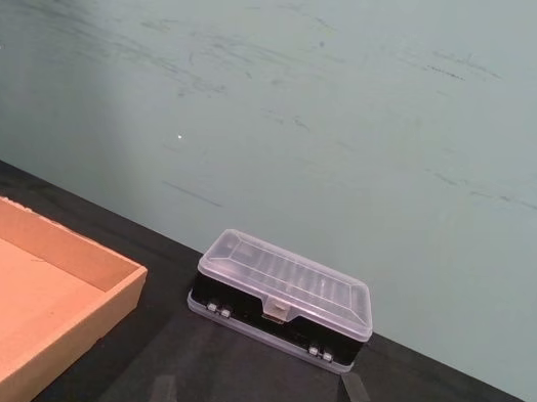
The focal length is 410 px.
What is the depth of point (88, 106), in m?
0.736
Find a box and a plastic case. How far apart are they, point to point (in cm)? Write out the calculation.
Box: pixel (7, 294), depth ~ 30.1 cm
Plastic case: pixel (290, 302), depth ~ 32.7 cm
Gap in the image plane ~ 21.6 cm
Depth gap = 32.7 - 30.1 = 2.6 cm
Distance = sqrt(gap in the image plane**2 + depth gap**2) = sqrt(21.6**2 + 2.6**2) = 21.8 cm
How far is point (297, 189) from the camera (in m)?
0.659
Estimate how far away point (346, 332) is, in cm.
32.2
